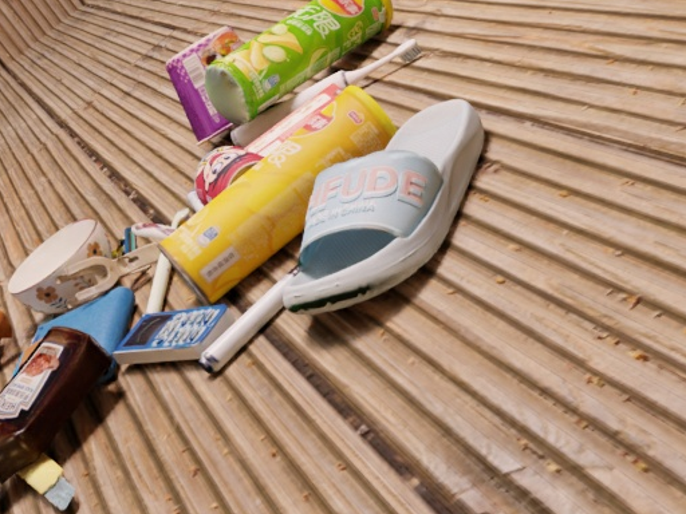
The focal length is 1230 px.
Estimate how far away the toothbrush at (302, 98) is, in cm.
124.2
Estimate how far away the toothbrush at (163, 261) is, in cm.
114.4
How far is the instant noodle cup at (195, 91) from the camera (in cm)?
134.0
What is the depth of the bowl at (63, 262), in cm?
123.2
